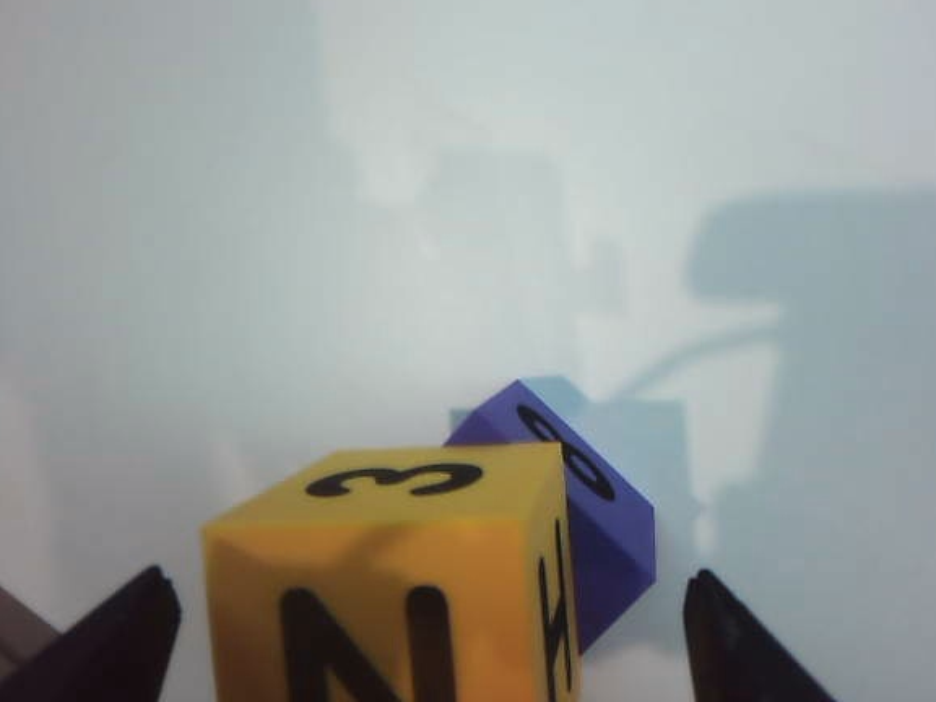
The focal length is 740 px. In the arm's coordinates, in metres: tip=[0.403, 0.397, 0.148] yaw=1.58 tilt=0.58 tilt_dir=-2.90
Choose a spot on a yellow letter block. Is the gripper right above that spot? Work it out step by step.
Yellow letter block: pixel (403, 572)
Spot straight below the gripper: (450, 571)
Error right in the picture ≈ -0.007 m
Error up in the picture ≈ -0.001 m
Picture right, in the arm's axes = (cos(yaw), sin(yaw)) = (cos(1.58), sin(1.58)) = (-0.009, 1.000)
Picture up, in the arm's axes = (-sin(yaw), cos(yaw)) = (-1.000, -0.009)
Move = error right · picture right + error up · picture up = -0.007 · (-0.009, 1.000) + (-0.001) · (-1.000, -0.009) = (0.001, -0.007) m
Target = tip + move = (0.403, 0.397) + (0.001, -0.007) = (0.404, 0.390) m
Distance to move = √(0.001² + (-0.007)²) = 0.007 m
Lined up (within 0.02 m)? 0.007 < 0.02, so yes
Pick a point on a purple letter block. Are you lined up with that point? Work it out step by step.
Purple letter block: pixel (610, 515)
Spot straight below the gripper: (450, 571)
Error right in the picture ≈ 0.021 m
Error up in the picture ≈ -0.007 m, ignoring height (the point only appears above the landing spot because of the viewpoint)
Picture right, in the arm's axes = (cos(yaw), sin(yaw)) = (cos(1.58), sin(1.58)) = (-0.009, 1.000)
Picture up, in the arm's axes = (-sin(yaw), cos(yaw)) = (-1.000, -0.009)
Move = error right · picture right + error up · picture up = 0.021 · (-0.009, 1.000) + (-0.007) · (-1.000, -0.009) = (0.007, 0.021) m
Target = tip + move = (0.403, 0.397) + (0.007, 0.021) = (0.410, 0.418) m
Distance to move = √(0.007² + 0.021²) = 0.022 m
Lined up (within 0.02 m)? 0.022 ≥ 0.02, so no
